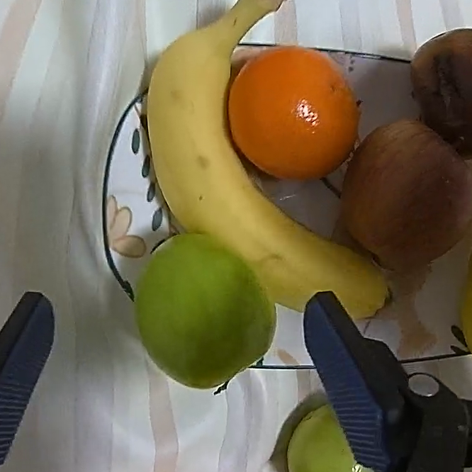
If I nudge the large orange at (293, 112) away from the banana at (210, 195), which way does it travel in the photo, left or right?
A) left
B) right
B
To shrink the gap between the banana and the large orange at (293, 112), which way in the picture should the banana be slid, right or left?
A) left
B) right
B
